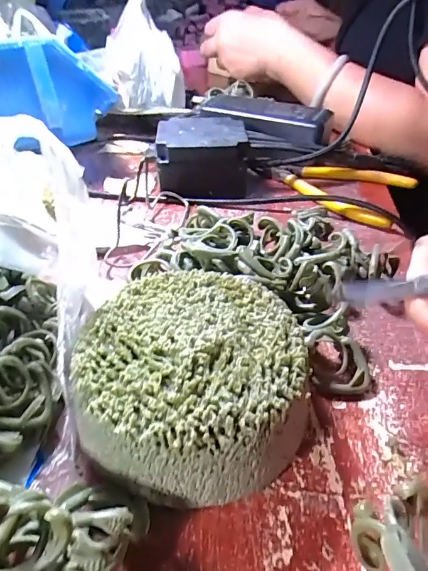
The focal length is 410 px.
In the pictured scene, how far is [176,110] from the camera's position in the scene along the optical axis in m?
0.459

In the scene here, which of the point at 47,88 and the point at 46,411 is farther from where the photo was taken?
the point at 47,88

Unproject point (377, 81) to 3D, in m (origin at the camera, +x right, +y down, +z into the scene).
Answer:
(0.178, -0.222, 0.446)

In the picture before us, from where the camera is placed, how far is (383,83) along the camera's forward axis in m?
0.450

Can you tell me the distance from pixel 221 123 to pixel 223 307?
0.248 meters

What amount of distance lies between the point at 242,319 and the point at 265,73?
1.380 ft

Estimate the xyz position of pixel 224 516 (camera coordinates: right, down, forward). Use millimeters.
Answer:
(4, 92, 162)

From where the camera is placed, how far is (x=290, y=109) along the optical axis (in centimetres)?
41.4

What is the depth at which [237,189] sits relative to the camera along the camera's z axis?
36.3cm

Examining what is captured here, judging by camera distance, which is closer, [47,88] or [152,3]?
[47,88]

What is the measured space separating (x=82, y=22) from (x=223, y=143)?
58.7 centimetres

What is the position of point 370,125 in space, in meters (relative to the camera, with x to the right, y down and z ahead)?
(0.167, -0.171, 0.437)

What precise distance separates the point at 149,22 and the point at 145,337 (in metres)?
0.433

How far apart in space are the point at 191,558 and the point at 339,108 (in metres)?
0.457

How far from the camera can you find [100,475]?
0.168 m

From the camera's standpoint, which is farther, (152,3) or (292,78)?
(152,3)

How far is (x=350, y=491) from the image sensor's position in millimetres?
170

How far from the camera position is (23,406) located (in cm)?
18.0

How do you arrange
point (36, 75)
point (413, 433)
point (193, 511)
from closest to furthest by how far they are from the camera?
1. point (193, 511)
2. point (413, 433)
3. point (36, 75)

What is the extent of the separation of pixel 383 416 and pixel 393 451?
0.018 metres

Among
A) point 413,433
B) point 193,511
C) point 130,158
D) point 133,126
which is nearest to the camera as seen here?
point 193,511

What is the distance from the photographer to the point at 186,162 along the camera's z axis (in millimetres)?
345

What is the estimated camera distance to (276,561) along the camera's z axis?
0.151 m
